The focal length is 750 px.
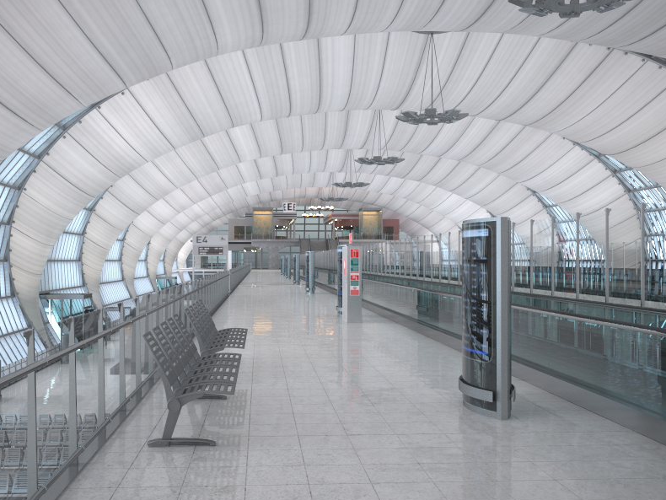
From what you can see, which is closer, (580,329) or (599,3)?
(580,329)

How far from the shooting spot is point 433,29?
35.0m

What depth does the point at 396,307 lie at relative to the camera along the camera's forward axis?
60.2 feet

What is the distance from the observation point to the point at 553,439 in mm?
6223

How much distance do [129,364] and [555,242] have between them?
297 inches

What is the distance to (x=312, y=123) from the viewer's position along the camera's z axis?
2476 inches

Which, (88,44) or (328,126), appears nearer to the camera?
(88,44)

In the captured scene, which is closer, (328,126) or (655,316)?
(655,316)

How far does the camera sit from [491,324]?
23.2ft

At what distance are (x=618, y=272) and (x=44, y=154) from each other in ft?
127

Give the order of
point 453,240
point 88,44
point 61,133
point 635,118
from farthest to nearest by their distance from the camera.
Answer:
point 635,118 > point 61,133 > point 88,44 > point 453,240

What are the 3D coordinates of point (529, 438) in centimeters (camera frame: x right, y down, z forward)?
(162, 156, 625)

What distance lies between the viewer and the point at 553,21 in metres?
32.8

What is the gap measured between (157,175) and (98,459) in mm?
59724

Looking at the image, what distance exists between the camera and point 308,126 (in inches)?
2487

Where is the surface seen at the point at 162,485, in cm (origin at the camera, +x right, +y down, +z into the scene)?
(-112, 155, 487)

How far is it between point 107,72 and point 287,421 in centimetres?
2554

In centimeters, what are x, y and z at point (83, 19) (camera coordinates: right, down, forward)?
(-877, -810, 2604)

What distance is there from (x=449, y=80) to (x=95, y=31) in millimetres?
25435

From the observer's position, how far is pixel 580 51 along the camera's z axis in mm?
43694

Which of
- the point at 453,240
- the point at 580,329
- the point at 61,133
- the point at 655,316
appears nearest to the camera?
the point at 580,329

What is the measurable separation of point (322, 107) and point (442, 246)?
31.4 meters

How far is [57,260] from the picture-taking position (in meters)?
56.6
